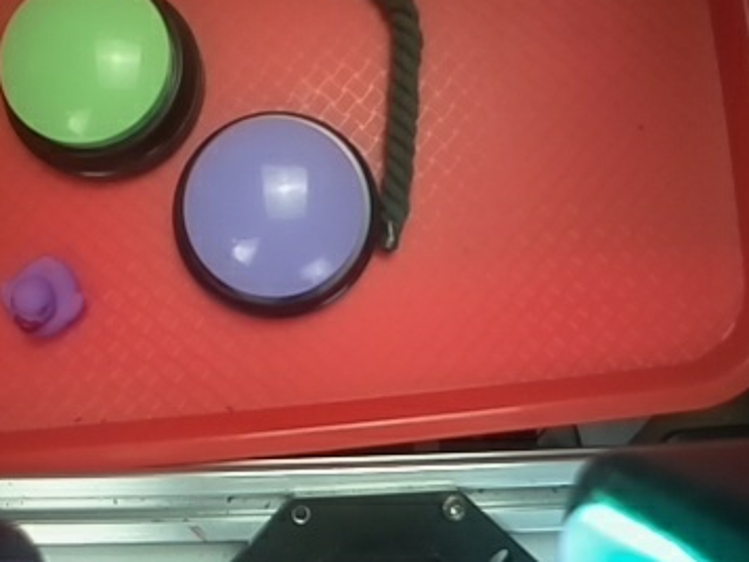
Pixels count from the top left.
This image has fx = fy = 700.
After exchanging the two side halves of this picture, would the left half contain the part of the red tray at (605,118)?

yes

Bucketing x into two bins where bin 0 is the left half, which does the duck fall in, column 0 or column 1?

column 0

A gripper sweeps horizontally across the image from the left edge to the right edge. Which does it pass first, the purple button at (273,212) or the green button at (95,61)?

the green button

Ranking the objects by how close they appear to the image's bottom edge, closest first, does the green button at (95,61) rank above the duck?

no

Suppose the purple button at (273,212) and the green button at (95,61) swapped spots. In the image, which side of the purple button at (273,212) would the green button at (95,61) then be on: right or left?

right

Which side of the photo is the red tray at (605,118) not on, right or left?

left

